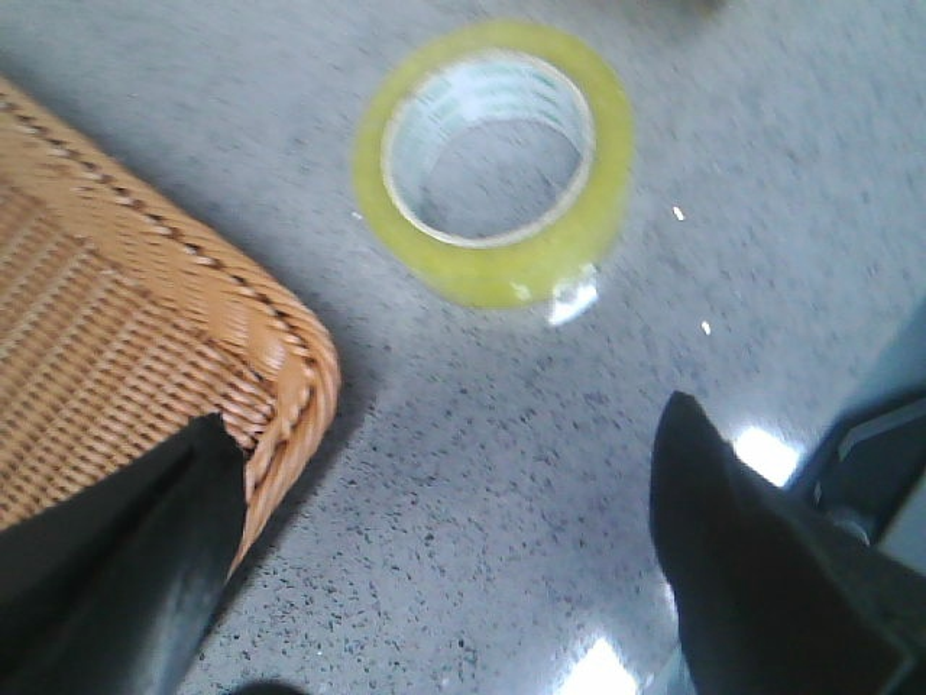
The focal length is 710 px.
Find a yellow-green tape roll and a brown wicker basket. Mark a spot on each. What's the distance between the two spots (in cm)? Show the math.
Yellow-green tape roll: pixel (497, 71), depth ≈ 29.2 cm
Brown wicker basket: pixel (142, 325), depth ≈ 32.8 cm
Difference in the image plane ≈ 19.2 cm
Depth difference = 32.8 − 29.2 = 3.6 cm
Total distance = √(difference in the image plane² + depth difference²) = √(19.2² + 3.6²) = 19.5 cm
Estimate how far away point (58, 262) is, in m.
0.343
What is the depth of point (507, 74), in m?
0.292
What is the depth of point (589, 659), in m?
0.269
